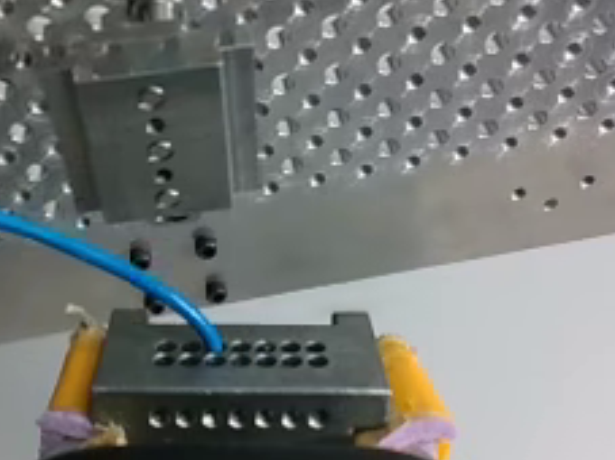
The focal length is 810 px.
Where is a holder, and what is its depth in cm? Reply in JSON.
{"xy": [147, 142], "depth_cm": 17.4}
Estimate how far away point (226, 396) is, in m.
0.111
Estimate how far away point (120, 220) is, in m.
0.189
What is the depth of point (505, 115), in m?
0.327
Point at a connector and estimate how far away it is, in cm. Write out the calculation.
Location: (237, 388)
Opposite edges: (96, 376), (386, 376)
Apparent size = 386 - 96 = 290 px
Real size ≈ 4.0 cm
Depth = focal length * real size / apparent size = 810 * 4.0 / 290 = 11.2 cm
